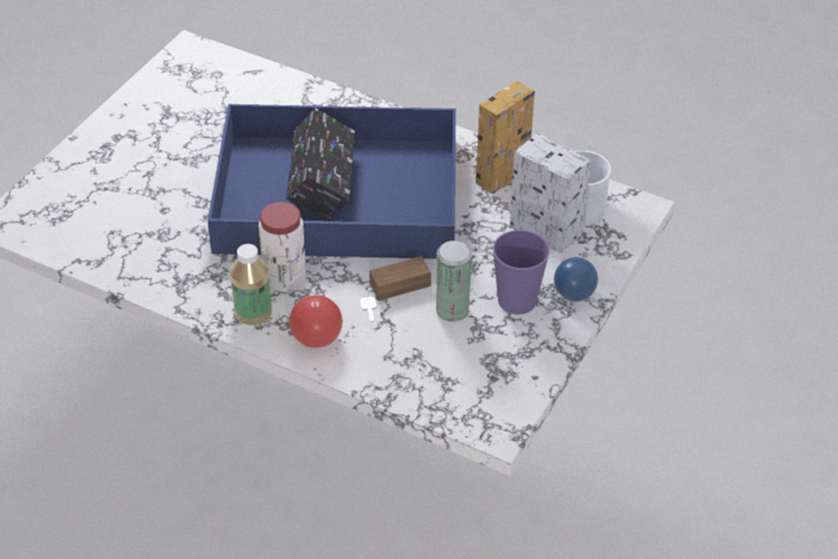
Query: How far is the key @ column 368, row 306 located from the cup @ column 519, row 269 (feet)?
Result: 0.9
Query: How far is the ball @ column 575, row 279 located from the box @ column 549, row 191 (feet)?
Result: 0.5
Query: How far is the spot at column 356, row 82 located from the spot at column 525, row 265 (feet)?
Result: 5.6
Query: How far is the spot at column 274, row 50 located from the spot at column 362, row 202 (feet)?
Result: 5.3
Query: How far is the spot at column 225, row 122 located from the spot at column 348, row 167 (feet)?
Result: 0.8
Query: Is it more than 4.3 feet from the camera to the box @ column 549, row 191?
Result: yep
